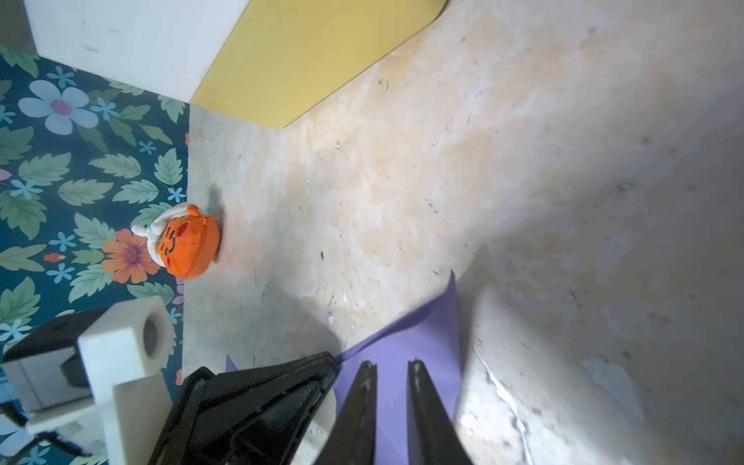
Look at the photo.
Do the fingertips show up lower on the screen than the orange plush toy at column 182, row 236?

yes

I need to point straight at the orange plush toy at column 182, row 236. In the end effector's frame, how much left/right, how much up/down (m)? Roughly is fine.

left by 0.27 m / down by 0.07 m

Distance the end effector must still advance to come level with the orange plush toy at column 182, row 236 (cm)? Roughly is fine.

23 cm

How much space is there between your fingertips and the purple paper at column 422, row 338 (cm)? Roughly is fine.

5 cm

